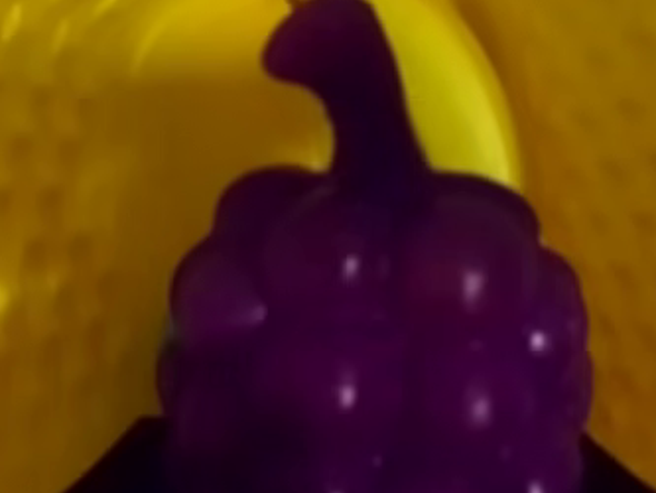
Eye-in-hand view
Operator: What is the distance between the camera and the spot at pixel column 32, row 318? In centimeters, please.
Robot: It's about 21.0 cm away.
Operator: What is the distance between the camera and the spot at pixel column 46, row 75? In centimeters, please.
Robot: It's about 21.4 cm away.
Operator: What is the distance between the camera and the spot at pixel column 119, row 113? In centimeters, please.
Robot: It's about 24.3 cm away.
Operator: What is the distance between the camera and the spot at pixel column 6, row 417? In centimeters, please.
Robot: It's about 19.5 cm away.
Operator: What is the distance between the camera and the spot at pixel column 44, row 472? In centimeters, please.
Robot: It's about 20.5 cm away.
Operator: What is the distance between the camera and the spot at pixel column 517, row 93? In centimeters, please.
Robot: It's about 22.7 cm away.
